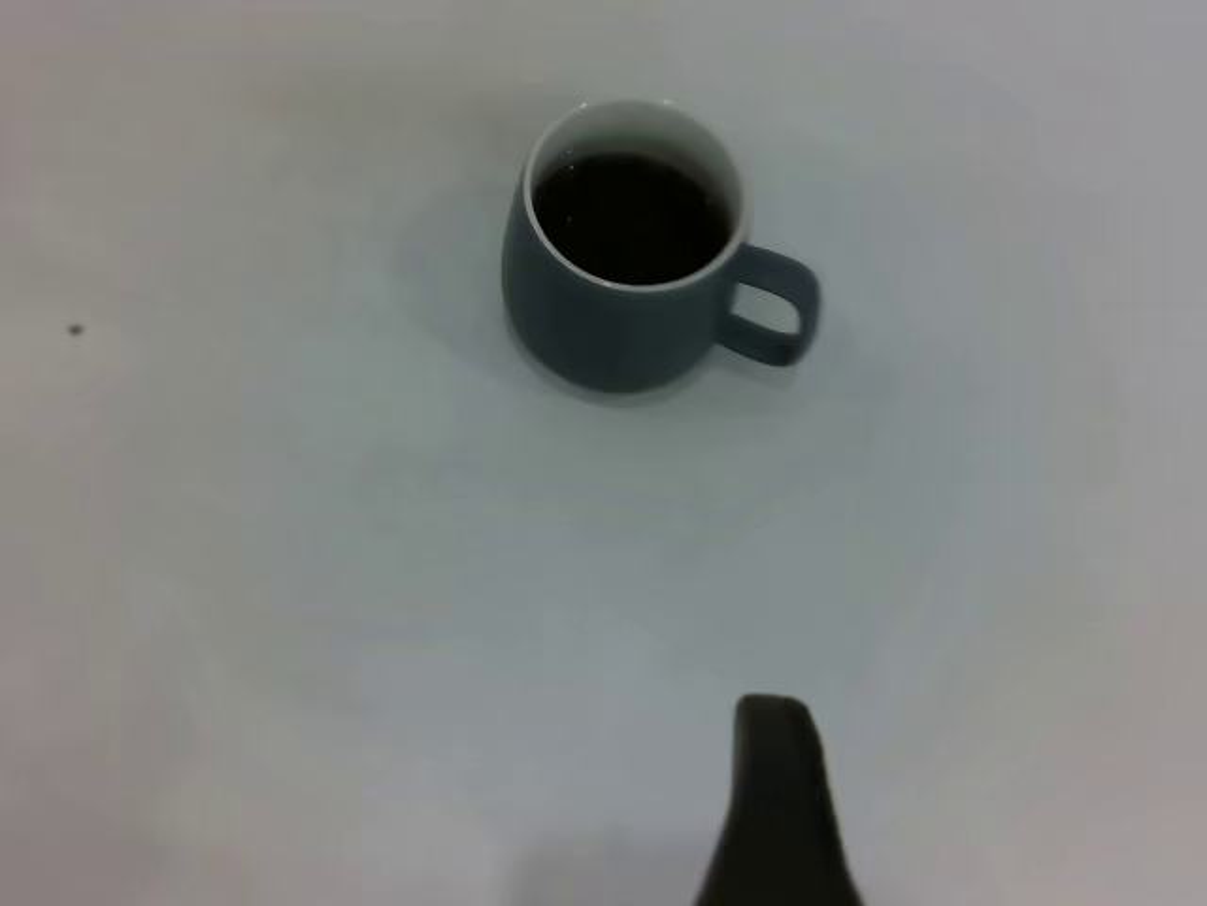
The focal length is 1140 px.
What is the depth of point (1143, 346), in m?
0.50
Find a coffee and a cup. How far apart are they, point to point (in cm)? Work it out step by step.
Coffee: at (627, 218), depth ≈ 44.7 cm
Cup: at (613, 338), depth ≈ 41.7 cm
Offset in the image plane ≈ 5.0 cm
Depth offset = 44.7 - 41.7 = 3.0 cm
Straight-line distance = sqrt(offset in the image plane^2 + depth offset^2) = sqrt(5.0^2 + 3.0^2) = 5.8 cm
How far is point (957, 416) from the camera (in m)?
0.48
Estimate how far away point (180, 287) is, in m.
0.46
